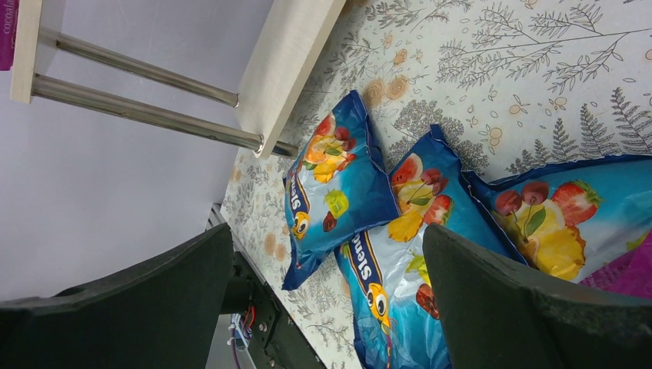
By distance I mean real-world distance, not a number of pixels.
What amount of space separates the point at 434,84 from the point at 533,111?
11.1 cm

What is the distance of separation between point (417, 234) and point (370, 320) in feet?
0.320

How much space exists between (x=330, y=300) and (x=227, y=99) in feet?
1.327

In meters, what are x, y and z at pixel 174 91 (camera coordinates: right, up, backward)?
(-0.321, 0.202, -0.685)

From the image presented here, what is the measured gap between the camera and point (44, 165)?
2.015ft

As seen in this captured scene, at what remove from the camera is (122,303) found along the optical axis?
7.1cm

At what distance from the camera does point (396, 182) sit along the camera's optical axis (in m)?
0.336

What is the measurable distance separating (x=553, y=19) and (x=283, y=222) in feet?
1.401

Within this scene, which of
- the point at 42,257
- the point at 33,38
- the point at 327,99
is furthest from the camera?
the point at 42,257

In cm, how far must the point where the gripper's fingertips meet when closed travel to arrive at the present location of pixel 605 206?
16.1

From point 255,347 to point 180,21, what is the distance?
621 millimetres

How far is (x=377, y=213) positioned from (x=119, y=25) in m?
0.602

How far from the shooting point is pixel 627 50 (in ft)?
0.746

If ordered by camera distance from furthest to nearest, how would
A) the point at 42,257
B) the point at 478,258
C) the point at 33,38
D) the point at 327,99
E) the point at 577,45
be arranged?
1. the point at 42,257
2. the point at 327,99
3. the point at 33,38
4. the point at 577,45
5. the point at 478,258

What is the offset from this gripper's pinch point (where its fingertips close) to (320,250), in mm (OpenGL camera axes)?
(-9, -49, -213)

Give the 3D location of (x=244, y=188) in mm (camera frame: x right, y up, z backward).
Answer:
(-177, -1, -691)

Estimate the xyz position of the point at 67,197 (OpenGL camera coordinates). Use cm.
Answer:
(-52.0, -1.9, -65.3)

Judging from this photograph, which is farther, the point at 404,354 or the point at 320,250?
the point at 320,250

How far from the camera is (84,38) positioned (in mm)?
579

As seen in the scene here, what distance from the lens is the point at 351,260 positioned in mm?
345

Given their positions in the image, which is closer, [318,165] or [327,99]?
[318,165]

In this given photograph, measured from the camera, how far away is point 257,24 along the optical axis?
72.2cm

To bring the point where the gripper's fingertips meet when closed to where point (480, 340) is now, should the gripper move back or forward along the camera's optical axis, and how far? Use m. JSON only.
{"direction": "back", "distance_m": 0.056}

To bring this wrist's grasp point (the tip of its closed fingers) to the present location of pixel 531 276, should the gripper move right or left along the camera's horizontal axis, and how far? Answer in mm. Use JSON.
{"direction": "right", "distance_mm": 52}

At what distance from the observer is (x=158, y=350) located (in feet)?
0.279

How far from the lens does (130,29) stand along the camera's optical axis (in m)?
0.608

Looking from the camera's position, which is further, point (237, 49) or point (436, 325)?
point (237, 49)
